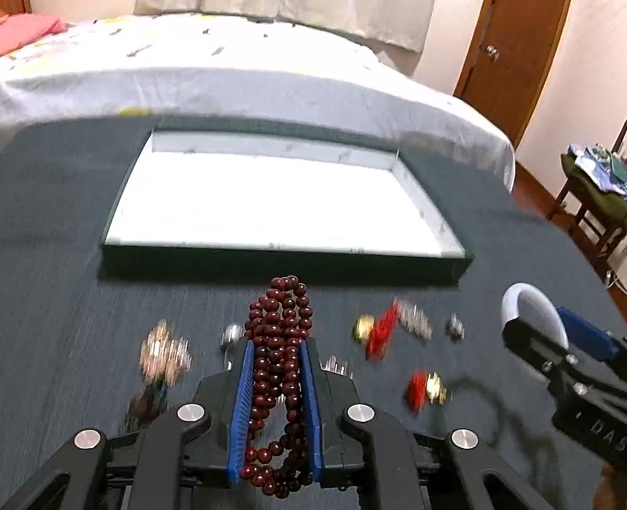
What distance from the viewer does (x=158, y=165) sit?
352 mm

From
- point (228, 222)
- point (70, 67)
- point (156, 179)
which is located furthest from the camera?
point (70, 67)

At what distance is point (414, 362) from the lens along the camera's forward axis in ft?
0.788

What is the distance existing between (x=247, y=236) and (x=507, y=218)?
1.348 feet

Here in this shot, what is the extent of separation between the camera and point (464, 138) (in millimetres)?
655

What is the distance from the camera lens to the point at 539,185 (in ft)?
7.340

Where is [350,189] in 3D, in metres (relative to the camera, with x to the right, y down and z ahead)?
(0.044, -0.077, 0.397)

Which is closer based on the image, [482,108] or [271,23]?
[271,23]

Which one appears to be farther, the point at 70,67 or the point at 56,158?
the point at 70,67

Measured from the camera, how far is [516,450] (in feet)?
0.641

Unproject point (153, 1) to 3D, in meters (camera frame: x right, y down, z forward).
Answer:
(-0.820, -1.401, 1.300)

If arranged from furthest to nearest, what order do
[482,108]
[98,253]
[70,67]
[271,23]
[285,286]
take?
1. [482,108]
2. [271,23]
3. [70,67]
4. [98,253]
5. [285,286]

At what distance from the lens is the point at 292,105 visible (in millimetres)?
567

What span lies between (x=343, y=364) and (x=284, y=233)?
137 mm

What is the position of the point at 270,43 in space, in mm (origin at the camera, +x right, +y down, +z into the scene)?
(-107, -609, 830)

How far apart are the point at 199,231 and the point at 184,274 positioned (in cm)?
5.5

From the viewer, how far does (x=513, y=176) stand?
0.726m

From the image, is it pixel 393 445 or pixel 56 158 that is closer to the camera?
pixel 393 445

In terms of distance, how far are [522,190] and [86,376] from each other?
275.0cm

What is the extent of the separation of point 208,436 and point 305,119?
59.0 centimetres

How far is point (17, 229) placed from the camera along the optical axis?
0.759ft

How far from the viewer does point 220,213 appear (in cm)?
31.3

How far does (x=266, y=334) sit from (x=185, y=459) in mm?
65
